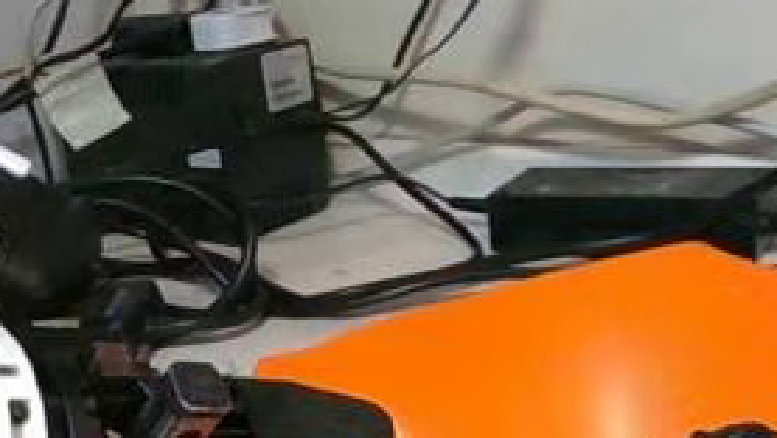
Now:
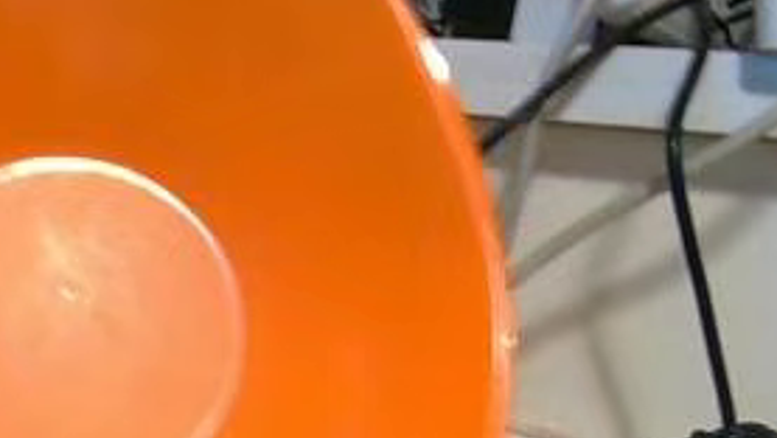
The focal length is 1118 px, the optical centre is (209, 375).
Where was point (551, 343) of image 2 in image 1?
out of view
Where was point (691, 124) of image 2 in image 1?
out of view
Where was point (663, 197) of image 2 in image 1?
out of view
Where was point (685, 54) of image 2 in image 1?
out of view
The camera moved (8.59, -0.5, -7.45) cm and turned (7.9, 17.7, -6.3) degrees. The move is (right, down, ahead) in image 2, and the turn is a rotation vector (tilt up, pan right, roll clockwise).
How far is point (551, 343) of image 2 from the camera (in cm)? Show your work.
Same point in image 1: out of view, so can't triangulate
Estimated depth ~ 56.0 cm
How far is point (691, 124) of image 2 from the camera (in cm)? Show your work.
Same point in image 1: out of view, so can't triangulate
Estimated depth ~ 47.9 cm
